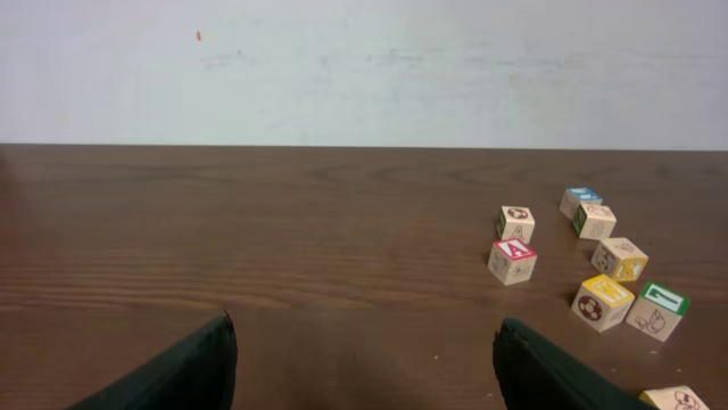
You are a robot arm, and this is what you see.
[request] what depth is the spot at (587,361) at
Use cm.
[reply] Around 27.9 cm.
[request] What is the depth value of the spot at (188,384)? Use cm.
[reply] Around 7.3 cm.
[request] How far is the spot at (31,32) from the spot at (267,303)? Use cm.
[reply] Around 53.0 cm.
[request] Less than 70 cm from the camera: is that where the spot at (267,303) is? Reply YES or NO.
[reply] YES.
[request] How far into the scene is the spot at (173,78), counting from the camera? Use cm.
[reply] Around 53.8 cm.
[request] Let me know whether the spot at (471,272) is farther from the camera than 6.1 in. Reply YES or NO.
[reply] YES.
